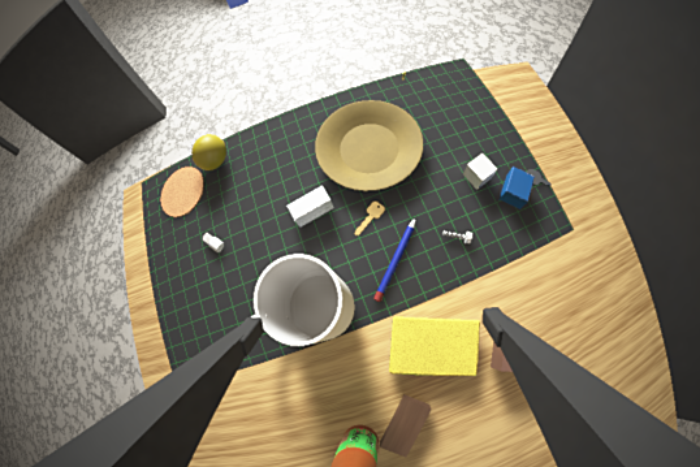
> how do i move the hand so it points straight at the block at column 405, row 426, left/right and up/down
[centimeters]
right 3.5 and down 22.4
> How much should the end effector move right or left, up or down, and forward or back to get to the bottle at column 357, row 449 (centimeters)?
left 1.8, down 20.2 and forward 9.7
> Side of the block at column 310, row 206 with respect to the end effector: left or right?
left
> Gripper needs to face the sponge at column 433, row 346. What's the shift across and up/down (centimeters)?
right 6.7 and down 13.6
